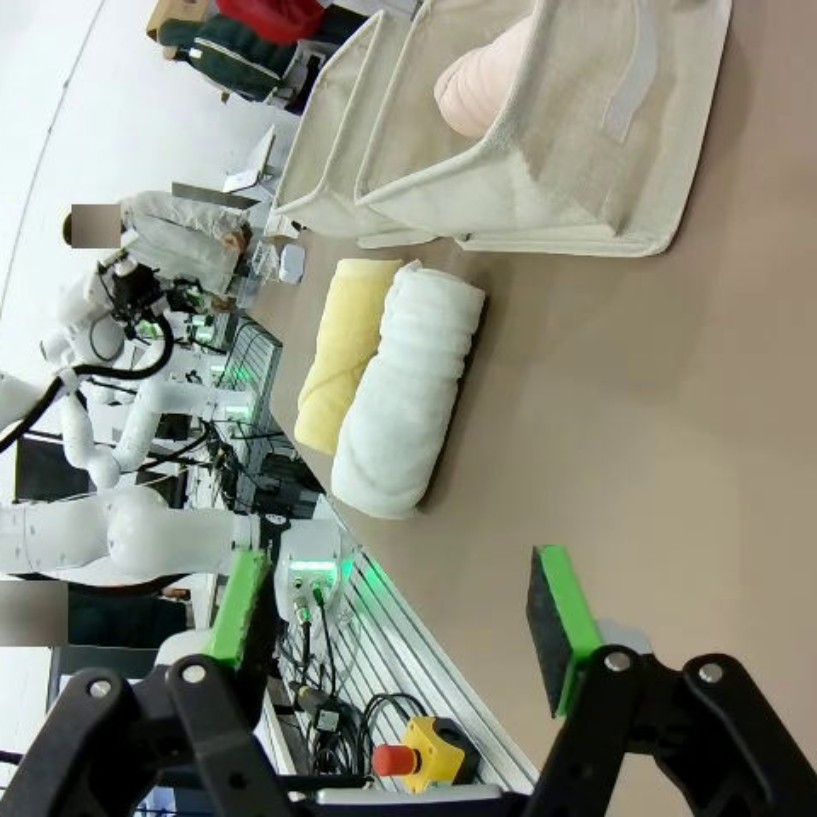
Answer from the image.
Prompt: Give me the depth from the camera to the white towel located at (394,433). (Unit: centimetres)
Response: 49.3 centimetres.

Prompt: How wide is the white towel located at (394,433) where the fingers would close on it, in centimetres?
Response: 7.8 centimetres.

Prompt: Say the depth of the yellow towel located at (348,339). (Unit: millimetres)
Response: 648 millimetres.

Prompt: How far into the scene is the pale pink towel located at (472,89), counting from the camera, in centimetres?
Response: 43.8 centimetres.

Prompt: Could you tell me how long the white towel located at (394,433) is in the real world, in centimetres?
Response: 20.4 centimetres.

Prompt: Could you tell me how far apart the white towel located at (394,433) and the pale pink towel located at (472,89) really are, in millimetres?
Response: 283 millimetres.

